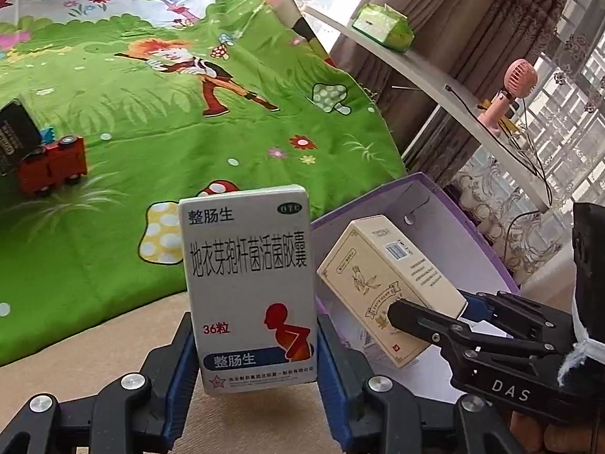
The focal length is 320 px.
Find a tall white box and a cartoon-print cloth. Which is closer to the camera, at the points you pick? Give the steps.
Tall white box: at (250, 272), depth ≈ 9.9 cm
Cartoon-print cloth: at (186, 93), depth ≈ 34.7 cm
Depths: 9.9 < 34.7
Closer to the camera: tall white box
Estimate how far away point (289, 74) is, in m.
0.462
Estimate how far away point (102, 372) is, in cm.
14.9
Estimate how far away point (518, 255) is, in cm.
129.3
